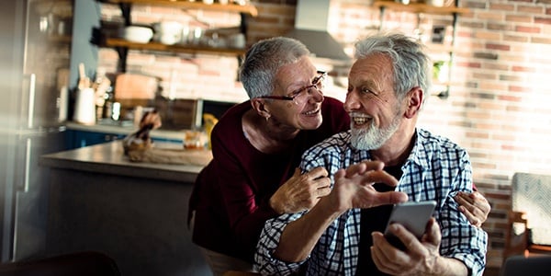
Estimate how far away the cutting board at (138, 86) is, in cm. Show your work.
Opposite edges: (114, 86), (157, 86)
Actual span ≈ 33.7 cm
Apparent span = 157 - 114 = 43 px
Focal length ≈ 710 px
Distance from the camera = focal length · actual span / apparent span = 710 · 33.7 / 43 = 556.4 cm
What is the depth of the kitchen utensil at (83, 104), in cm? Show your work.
Opposite edges: (85, 88), (85, 125)
Actual span ≈ 27.3 cm
Apparent span = 125 - 88 = 37 px
Distance from the camera = focal length · actual span / apparent span = 710 · 27.3 / 37 = 523.9 cm
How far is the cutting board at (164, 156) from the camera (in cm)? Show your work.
Opposite edges: (127, 154), (212, 158)
Actual span ≈ 39.0 cm
Apparent span = √((212 - 127)² + (158 - 154)²) = 85 px
Distance from the camera = focal length · actual span / apparent span = 710 · 39.0 / 85 = 325.8 cm
